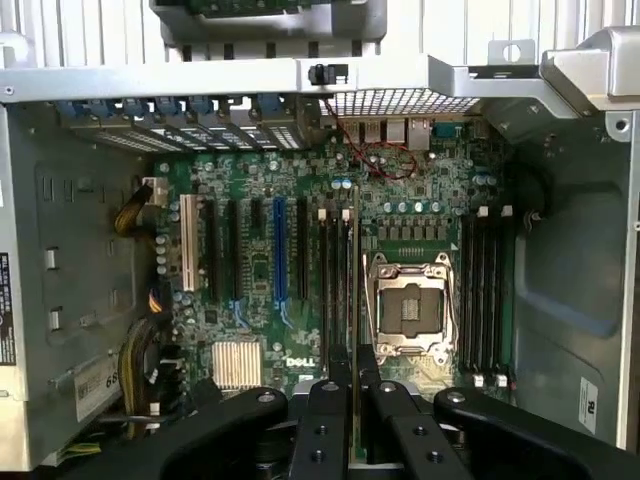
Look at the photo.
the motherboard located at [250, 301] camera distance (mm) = 361
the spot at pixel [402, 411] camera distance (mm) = 98
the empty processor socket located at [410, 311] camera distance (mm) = 351
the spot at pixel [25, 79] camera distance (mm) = 203
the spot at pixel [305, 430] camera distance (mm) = 85
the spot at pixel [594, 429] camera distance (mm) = 231
